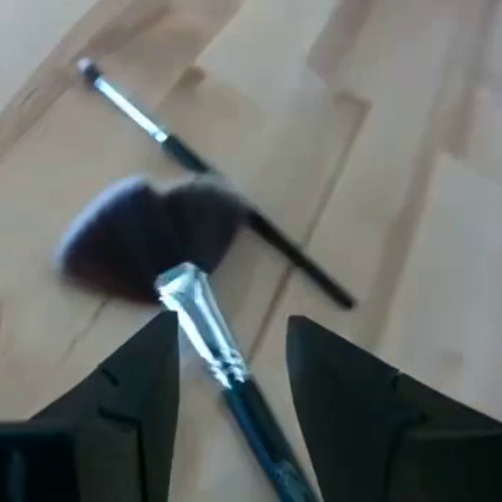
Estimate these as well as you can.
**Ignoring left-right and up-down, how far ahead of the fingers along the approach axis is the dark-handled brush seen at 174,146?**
0.097 m

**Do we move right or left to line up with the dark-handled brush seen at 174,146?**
left

